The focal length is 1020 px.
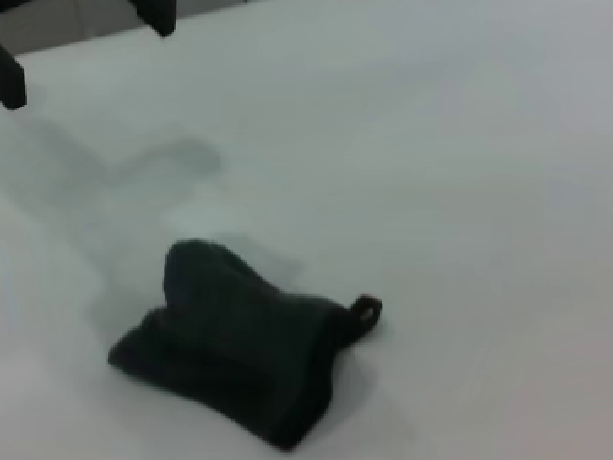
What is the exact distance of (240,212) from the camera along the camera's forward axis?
0.561 meters

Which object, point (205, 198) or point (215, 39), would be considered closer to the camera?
point (205, 198)

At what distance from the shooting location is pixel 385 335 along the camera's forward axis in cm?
47.2

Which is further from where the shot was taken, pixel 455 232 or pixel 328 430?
pixel 455 232

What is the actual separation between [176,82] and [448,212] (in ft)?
0.775

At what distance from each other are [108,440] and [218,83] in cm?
31.6

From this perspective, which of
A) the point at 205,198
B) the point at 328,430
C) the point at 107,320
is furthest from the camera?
the point at 205,198

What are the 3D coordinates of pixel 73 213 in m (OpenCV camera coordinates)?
(-0.132, -0.009, 0.571)

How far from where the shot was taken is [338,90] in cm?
66.3

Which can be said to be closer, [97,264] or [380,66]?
[97,264]

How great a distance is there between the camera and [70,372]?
0.465 m

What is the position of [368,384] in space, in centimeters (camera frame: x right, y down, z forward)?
(2.7, 6.7, 44.8)

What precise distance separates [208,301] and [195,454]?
7.6cm

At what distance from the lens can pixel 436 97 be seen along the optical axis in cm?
64.8

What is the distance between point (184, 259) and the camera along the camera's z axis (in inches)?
19.43

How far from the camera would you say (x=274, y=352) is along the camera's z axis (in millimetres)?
442

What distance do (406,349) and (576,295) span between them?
8.7 centimetres

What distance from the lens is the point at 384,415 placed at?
1.422 feet

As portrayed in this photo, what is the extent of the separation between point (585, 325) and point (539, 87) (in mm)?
223

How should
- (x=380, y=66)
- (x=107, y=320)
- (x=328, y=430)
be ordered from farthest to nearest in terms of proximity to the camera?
(x=380, y=66)
(x=107, y=320)
(x=328, y=430)

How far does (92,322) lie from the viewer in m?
0.493

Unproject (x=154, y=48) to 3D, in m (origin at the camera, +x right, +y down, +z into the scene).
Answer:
(-0.111, -0.133, 0.736)

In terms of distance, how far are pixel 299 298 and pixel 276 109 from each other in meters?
0.224
